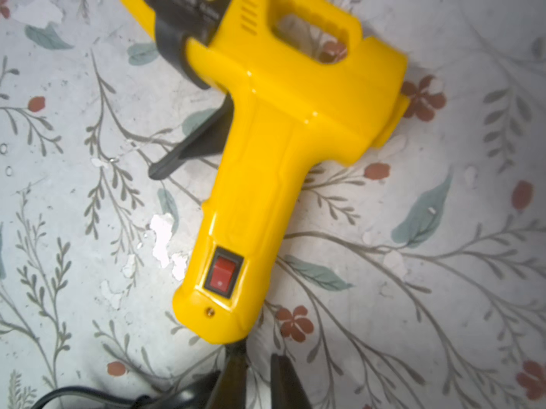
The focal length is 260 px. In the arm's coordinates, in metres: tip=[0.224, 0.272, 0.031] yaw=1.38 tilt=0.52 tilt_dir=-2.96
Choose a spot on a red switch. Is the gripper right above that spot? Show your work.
Red switch: at (224, 273)
Spot straight below the gripper: (268, 348)
Gap right in the picture ≈ -0.012 m
Gap up in the picture ≈ 0.034 m
Picture right, in the arm's axes = (cos(yaw), sin(yaw)) = (cos(1.38), sin(1.38)) = (0.190, 0.982)
Picture up, in the arm's axes = (-sin(yaw), cos(yaw)) = (-0.982, 0.190)
Move = gap right × picture right + gap up × picture up = -0.012 × (0.190, 0.982) + 0.034 × (-0.982, 0.190) = (-0.036, -0.005) m
Goal = tip + move = (0.224, 0.272) + (-0.036, -0.005) = (0.188, 0.267) m
Distance to move = √((-0.036)² + (-0.005)²) = 0.036 m
Lined up (within 0.02 m)? 0.036 ≥ 0.02, so no
